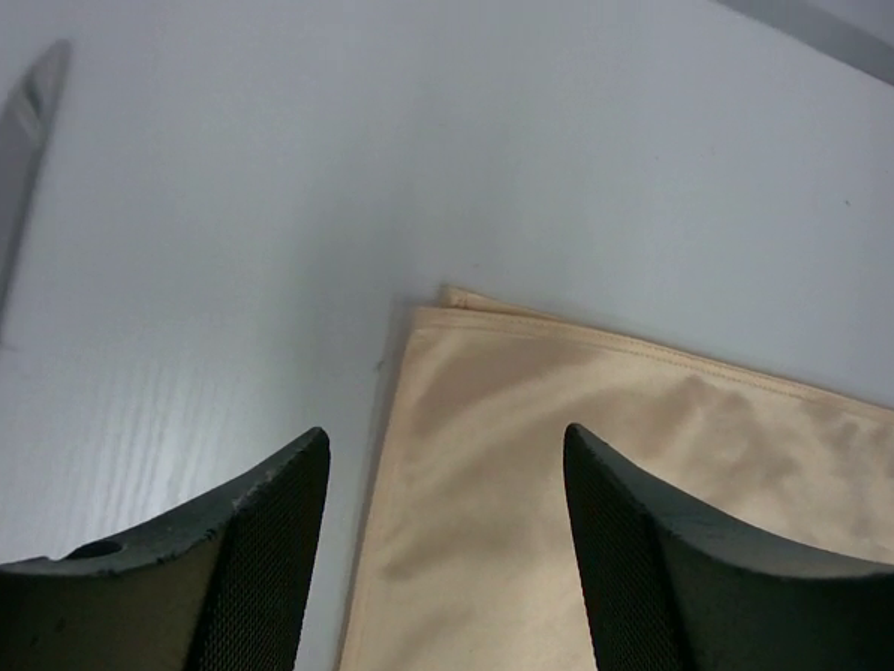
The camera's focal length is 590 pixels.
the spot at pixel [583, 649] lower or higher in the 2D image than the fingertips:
Lower
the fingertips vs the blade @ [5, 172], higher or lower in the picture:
Lower
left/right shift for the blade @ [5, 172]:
Left by 14.5 cm
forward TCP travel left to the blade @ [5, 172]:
9.1 cm
